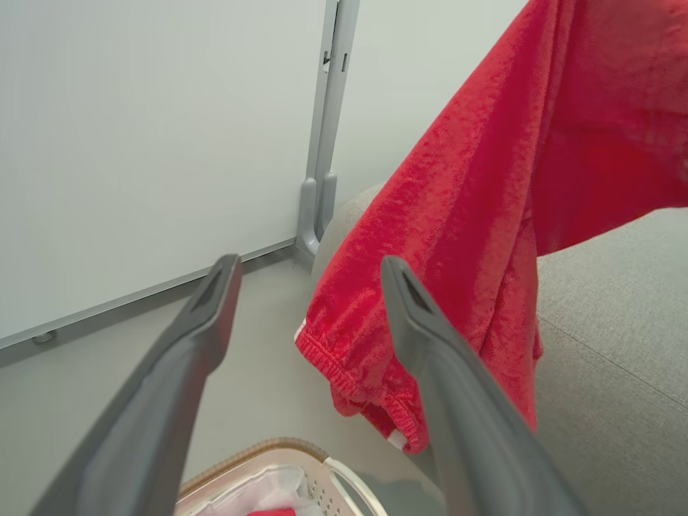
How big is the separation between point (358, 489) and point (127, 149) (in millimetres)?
547

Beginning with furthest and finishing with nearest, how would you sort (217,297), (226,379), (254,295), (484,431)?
(254,295) → (226,379) → (217,297) → (484,431)

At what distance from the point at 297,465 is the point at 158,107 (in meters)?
0.53

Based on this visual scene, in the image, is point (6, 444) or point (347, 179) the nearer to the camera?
point (6, 444)

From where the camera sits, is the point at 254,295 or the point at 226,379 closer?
the point at 226,379

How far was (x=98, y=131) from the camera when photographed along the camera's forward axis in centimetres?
44.8

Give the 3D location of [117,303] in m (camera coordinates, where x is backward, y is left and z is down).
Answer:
(-0.612, 0.428, 0.087)

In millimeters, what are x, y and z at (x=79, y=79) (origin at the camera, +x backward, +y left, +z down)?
(-401, 344, -234)

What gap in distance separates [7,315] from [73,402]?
174 millimetres

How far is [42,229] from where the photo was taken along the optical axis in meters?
0.46

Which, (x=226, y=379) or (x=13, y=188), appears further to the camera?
(x=226, y=379)

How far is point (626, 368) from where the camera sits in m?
0.36

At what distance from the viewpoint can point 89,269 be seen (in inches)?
21.23

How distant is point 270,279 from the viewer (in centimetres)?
84.5

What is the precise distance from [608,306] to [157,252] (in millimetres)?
669

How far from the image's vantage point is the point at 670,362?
35.2cm

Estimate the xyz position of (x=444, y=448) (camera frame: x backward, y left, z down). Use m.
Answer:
(-0.072, -0.020, 0.038)

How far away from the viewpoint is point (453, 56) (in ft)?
3.10

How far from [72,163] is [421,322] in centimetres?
56.0

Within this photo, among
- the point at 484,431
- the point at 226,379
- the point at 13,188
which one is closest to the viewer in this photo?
the point at 484,431

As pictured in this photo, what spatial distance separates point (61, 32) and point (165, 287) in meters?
0.46

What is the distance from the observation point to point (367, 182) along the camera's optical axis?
3.188ft

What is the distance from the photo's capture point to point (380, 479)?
0.53 metres
